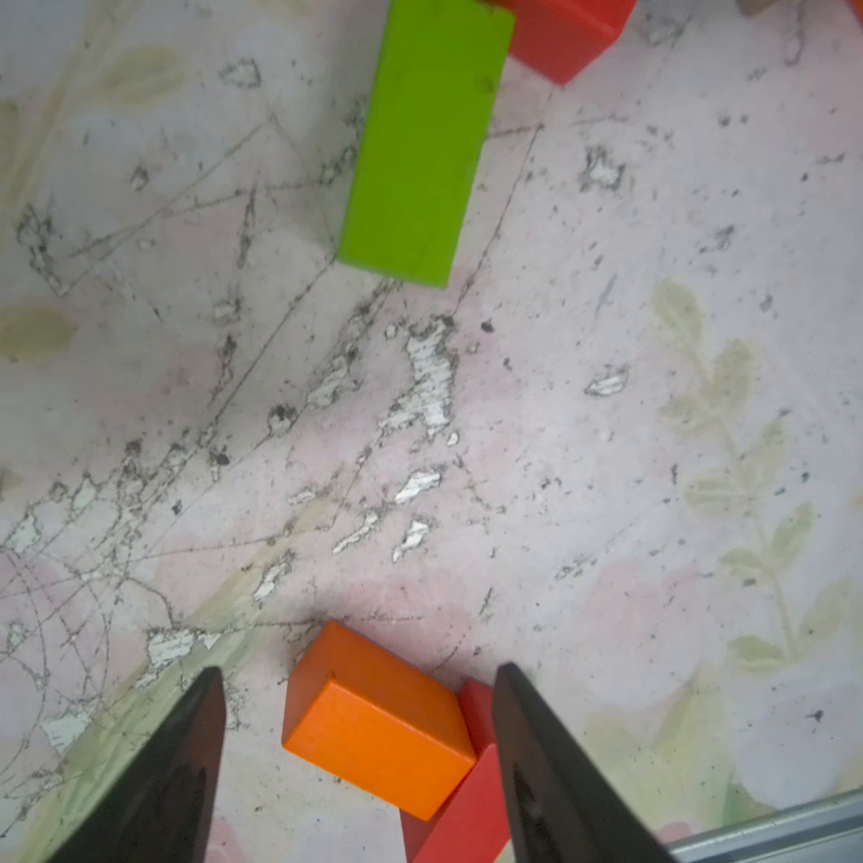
Gripper-to-red block near 467,831 alignment offset, please. Approximately 3.7 cm to the right and 10.9 cm down.
Gripper-to-orange block near 372,720 alignment offset, please. Approximately 0.4 cm to the right and 6.2 cm down.
Gripper-to-green block near 444,52 alignment offset, please. Approximately 1.9 cm to the right and 10.9 cm up.
